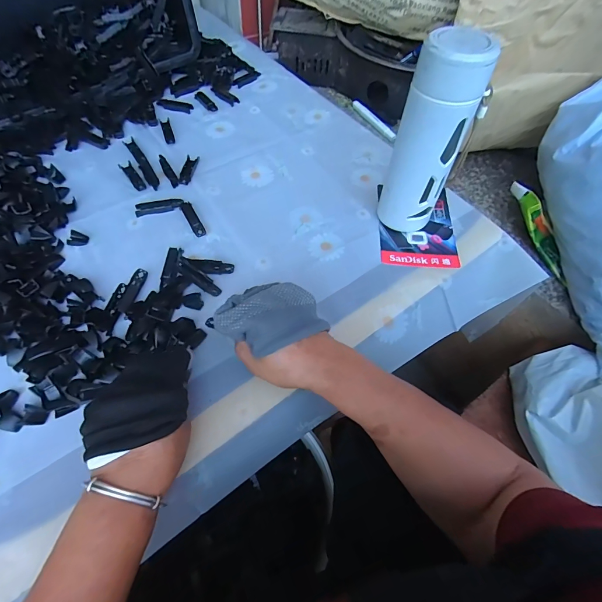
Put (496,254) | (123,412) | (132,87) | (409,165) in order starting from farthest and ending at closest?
1. (132,87)
2. (496,254)
3. (409,165)
4. (123,412)

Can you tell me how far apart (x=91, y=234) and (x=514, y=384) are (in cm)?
63.3

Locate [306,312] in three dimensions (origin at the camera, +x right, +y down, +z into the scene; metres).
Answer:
(0.006, 0.012, 0.343)

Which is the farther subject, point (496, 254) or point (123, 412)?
point (496, 254)

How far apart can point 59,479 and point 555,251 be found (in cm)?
72.7

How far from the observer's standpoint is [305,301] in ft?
1.160

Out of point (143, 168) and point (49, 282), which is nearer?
point (49, 282)

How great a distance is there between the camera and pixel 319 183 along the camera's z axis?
20.32 inches

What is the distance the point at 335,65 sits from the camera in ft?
2.513

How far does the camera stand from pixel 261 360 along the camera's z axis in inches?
12.62

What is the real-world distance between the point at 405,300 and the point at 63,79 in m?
0.621

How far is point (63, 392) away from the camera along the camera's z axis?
34.5 centimetres

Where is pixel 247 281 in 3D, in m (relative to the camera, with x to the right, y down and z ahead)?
(-0.066, -0.024, 0.417)

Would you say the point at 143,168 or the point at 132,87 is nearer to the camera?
the point at 143,168

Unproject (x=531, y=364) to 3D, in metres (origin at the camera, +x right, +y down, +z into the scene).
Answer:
(0.334, 0.093, 0.492)

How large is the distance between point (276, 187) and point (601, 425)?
0.509m

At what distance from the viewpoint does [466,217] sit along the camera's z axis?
1.575ft

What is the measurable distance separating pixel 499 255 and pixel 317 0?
0.579 meters

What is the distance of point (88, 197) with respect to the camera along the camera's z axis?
0.484 metres

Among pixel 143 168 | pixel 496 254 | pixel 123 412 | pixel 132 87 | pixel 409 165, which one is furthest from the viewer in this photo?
pixel 132 87

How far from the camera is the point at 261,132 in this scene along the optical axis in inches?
22.56

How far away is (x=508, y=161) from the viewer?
0.704 metres

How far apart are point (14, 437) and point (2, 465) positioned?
0.025 meters
